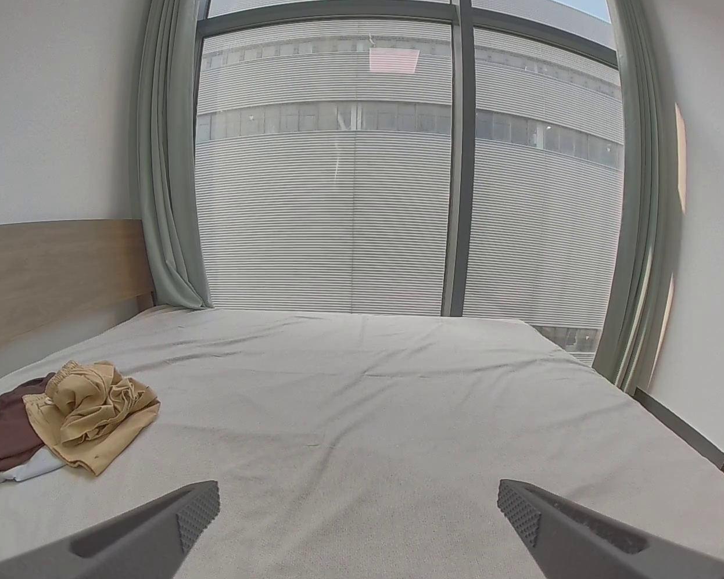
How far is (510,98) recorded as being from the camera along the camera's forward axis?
53.41 inches

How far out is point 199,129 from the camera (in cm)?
148.2

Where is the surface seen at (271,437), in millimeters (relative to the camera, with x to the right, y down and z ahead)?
(-171, 273, 504)

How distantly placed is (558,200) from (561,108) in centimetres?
52.4

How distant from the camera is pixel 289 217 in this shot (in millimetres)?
1561

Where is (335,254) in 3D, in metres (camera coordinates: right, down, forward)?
(-0.138, -0.187, 1.586)

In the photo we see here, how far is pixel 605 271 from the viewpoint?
1.441 metres

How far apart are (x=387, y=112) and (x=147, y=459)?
170.3cm

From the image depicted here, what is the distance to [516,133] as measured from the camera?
1377 millimetres

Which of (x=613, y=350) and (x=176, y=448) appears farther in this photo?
(x=613, y=350)

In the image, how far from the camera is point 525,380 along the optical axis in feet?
2.553

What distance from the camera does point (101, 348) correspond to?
840mm

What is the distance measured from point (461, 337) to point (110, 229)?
1641 millimetres

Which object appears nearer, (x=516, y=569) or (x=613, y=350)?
(x=516, y=569)

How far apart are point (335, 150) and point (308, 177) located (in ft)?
0.660

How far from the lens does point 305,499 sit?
0.366 meters

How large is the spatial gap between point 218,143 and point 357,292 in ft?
3.706

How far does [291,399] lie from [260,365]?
0.730 feet

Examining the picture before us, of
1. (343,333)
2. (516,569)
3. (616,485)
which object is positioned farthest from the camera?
(343,333)

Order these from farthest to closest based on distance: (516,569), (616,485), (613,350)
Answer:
1. (613,350)
2. (616,485)
3. (516,569)

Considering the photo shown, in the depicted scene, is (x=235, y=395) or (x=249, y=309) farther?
(x=249, y=309)

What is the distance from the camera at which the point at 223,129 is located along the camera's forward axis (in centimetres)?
148.7

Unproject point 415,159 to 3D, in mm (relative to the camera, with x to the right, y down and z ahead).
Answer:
(276, -678, 1514)
